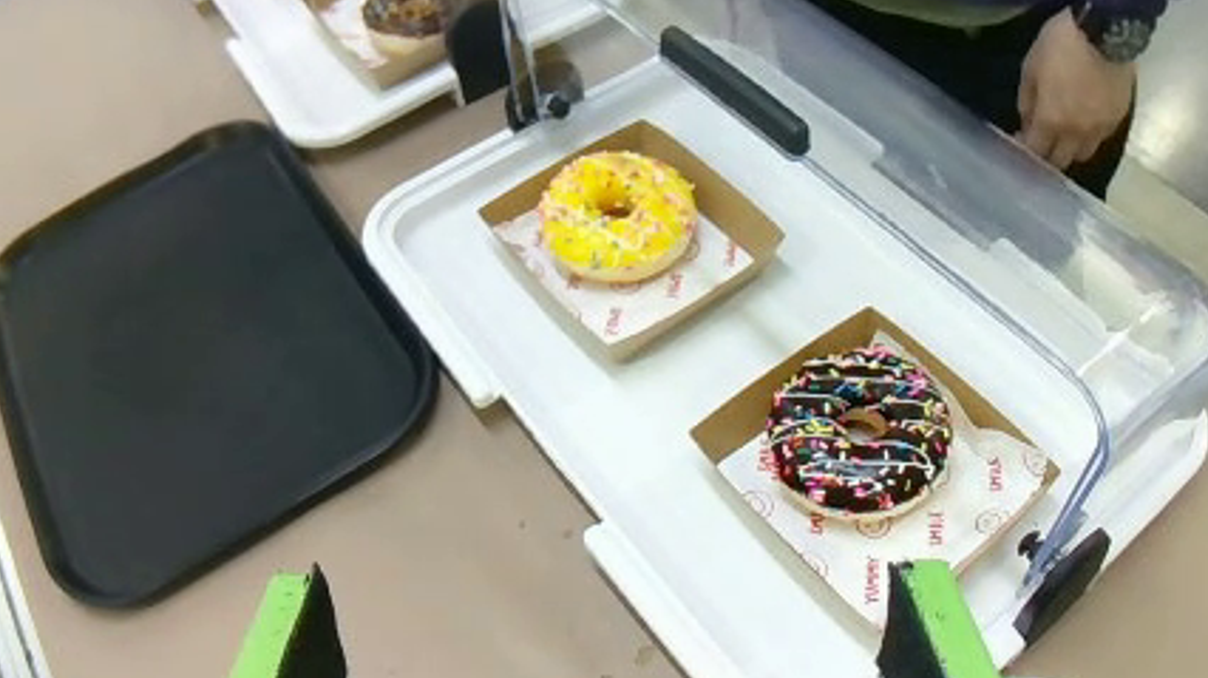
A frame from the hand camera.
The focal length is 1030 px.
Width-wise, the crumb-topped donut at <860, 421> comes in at nine centimetres.
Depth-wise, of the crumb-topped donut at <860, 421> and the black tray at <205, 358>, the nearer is the crumb-topped donut.
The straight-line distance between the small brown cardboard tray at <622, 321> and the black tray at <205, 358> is twenty-seven centimetres.
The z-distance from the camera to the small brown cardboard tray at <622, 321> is fifty-nine centimetres.
